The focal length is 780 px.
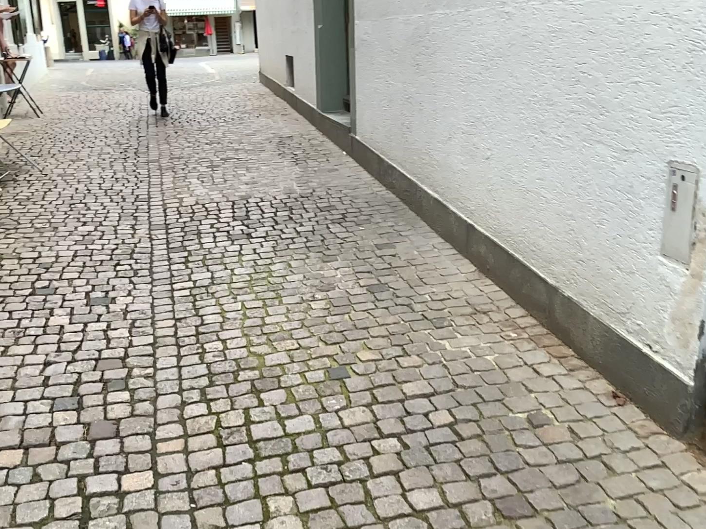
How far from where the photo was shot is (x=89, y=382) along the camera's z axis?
289cm

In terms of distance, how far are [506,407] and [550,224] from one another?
33.7 inches

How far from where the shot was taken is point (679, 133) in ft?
7.61

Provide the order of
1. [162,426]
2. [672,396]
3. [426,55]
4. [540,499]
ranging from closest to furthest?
[540,499] → [672,396] → [162,426] → [426,55]

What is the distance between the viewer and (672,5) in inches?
91.1

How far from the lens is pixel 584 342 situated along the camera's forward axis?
2.92 meters

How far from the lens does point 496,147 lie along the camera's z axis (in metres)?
3.61

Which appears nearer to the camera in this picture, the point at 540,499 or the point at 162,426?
the point at 540,499

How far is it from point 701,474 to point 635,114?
1104 millimetres

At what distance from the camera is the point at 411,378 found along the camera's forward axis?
9.35 feet

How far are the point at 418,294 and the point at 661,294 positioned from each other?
4.40 ft

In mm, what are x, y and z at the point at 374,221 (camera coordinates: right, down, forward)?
(133, -266, 4809)

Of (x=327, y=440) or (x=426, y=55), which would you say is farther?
(x=426, y=55)

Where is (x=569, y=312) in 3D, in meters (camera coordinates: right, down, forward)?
(0.82, 0.18, 3.02)

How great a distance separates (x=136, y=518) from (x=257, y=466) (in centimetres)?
40

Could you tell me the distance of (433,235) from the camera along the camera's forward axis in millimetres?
4497

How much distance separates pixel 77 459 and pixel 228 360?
0.79 meters

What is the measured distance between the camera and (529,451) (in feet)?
7.76

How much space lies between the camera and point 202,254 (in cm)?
429

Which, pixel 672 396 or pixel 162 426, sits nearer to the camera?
pixel 672 396

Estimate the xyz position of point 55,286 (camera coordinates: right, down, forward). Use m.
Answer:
(-1.48, 0.11, 3.81)

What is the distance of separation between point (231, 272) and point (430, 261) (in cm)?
103

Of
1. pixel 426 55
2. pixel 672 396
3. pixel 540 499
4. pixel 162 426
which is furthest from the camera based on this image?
pixel 426 55
